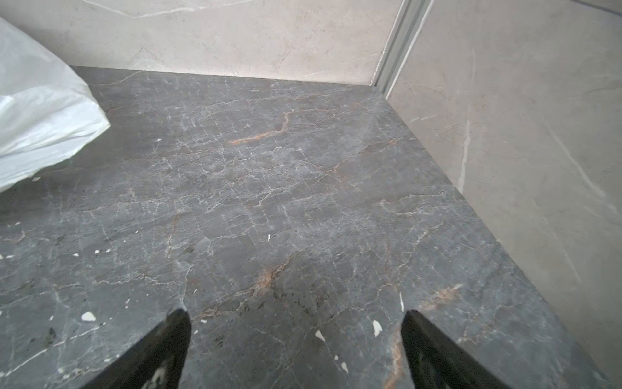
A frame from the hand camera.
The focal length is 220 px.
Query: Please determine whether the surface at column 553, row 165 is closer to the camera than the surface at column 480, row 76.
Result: yes
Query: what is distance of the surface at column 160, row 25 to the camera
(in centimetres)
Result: Along the camera's viewing axis, the surface at column 160, row 25 is 32.3 cm out.
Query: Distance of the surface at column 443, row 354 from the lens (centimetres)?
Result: In camera coordinates, the surface at column 443, row 354 has a depth of 6.6 cm.
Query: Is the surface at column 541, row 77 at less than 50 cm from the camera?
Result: yes
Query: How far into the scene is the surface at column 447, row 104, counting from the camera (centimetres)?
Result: The camera sees the surface at column 447, row 104 at a depth of 35.8 cm.
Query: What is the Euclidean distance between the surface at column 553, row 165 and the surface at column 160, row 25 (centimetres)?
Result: The Euclidean distance from the surface at column 553, row 165 to the surface at column 160, row 25 measures 54.5 cm.
